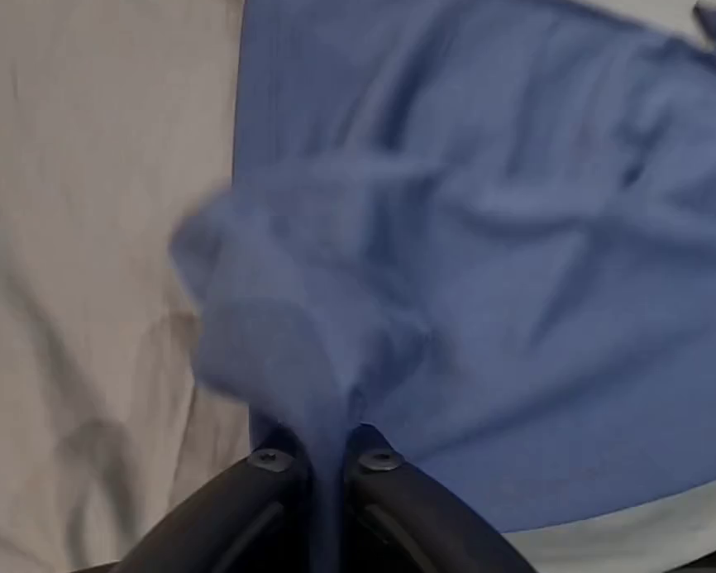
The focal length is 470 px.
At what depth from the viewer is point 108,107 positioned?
0.18 meters

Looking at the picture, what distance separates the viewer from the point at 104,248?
0.530ft

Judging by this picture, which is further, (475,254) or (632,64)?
(632,64)

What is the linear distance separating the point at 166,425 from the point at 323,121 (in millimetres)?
138

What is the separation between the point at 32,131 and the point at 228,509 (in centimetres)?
18.9

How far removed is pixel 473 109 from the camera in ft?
0.73

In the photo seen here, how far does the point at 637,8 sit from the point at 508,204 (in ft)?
1.13

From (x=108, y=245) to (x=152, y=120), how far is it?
6.2 centimetres

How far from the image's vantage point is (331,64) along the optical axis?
20.8 cm

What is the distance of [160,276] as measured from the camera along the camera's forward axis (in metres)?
0.17

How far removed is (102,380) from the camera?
0.15m

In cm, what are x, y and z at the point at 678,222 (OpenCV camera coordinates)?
(17.2, -2.9, 21.4)

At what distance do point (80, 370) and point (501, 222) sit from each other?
178 millimetres

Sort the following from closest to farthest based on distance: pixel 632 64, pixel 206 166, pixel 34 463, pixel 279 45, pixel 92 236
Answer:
pixel 34 463, pixel 92 236, pixel 206 166, pixel 279 45, pixel 632 64

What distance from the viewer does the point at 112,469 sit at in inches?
5.60

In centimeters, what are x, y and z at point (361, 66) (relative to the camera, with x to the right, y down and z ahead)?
(0.3, -10.6, 21.1)

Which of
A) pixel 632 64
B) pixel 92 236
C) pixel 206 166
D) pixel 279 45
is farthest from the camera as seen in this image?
pixel 632 64

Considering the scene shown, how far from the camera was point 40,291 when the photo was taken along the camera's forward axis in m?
0.15

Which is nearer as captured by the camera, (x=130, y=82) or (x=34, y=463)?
(x=34, y=463)

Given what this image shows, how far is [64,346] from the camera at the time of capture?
0.489 ft

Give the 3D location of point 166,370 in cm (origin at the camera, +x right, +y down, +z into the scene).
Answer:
(-6.6, 3.1, 15.6)

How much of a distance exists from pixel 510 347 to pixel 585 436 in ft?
0.16

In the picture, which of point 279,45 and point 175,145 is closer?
point 175,145
